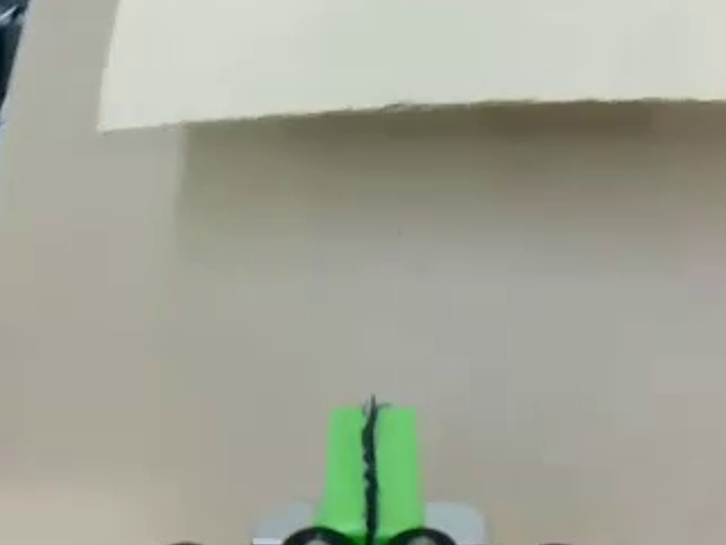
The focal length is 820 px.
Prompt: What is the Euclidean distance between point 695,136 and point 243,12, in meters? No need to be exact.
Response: Around 0.22 m.

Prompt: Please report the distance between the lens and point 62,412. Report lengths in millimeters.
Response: Around 387 mm.

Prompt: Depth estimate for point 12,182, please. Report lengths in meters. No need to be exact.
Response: Around 0.42 m.

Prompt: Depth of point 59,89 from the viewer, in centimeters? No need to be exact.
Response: Around 43 cm.

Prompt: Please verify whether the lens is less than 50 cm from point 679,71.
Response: Yep.

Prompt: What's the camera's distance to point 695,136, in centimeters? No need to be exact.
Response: Around 37 cm.

